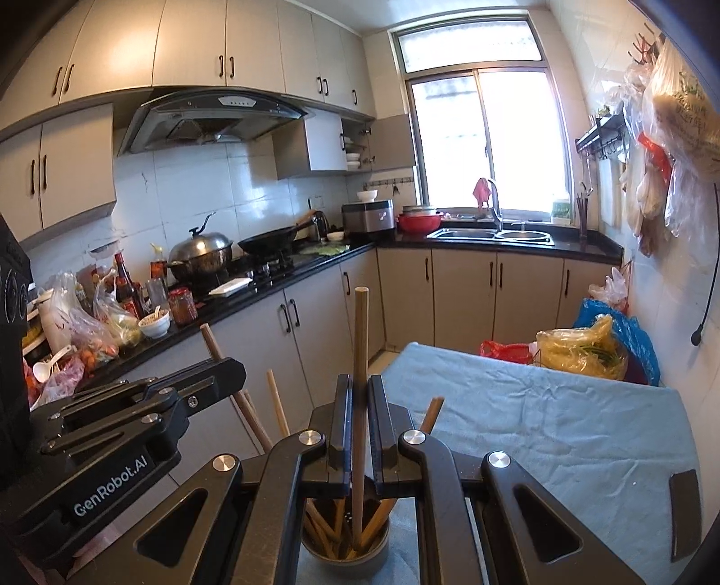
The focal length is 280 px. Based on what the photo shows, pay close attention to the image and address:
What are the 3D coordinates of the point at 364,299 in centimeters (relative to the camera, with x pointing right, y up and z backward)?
(0.3, 0.4, -10.6)

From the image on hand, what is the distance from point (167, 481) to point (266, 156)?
1801mm

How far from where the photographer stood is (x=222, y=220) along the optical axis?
53.04 inches

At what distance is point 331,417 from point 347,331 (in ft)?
4.74

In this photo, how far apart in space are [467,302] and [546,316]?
46.6cm

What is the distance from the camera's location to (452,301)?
1.52 meters

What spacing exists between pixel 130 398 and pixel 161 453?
0.07 metres

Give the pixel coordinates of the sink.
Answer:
[490,234]

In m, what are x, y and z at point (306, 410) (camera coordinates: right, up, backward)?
(-0.248, -0.507, -1.322)

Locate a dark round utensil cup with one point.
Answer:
[345,551]

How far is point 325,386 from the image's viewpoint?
1439 mm

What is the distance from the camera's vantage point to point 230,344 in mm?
925

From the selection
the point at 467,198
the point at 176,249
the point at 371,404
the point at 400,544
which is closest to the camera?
the point at 371,404

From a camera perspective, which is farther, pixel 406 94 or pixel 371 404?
pixel 406 94

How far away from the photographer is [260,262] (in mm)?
1261

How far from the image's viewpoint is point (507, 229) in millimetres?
1548

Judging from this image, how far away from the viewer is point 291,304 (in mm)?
1157

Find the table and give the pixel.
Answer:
[540,418]

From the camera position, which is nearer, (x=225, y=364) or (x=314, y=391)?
(x=225, y=364)

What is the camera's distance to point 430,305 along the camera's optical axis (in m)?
1.61
